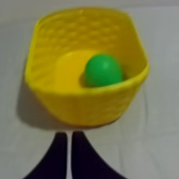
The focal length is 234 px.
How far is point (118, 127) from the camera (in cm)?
40.6
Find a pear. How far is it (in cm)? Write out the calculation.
Location: (103, 69)
Edge pixels: (84, 73), (120, 66)
Size in pixels = √((120 - 84)² + (73 - 66)²) = 37 px
True size ≈ 6.7 cm
Distance = focal length × true size / size in pixels = 234 × 6.7 / 37 = 42.4 cm
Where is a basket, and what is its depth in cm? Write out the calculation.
Location: (87, 105)
Edge pixels: (25, 67), (149, 67)
Size in pixels = 149 - 25 = 124 px
True size ≈ 19.2 cm
Distance = focal length × true size / size in pixels = 234 × 19.2 / 124 = 36.2 cm
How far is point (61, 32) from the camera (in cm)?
49.3
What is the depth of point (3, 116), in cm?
44.9
